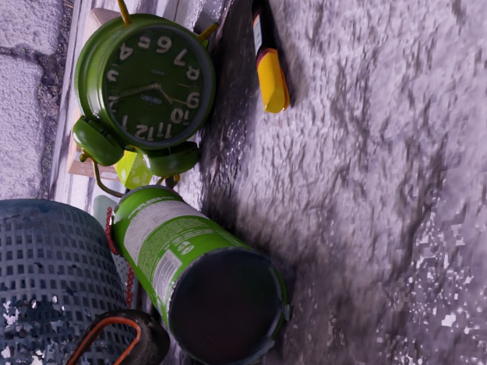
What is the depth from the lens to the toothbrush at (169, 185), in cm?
68.9
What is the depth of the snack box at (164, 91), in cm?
69.9
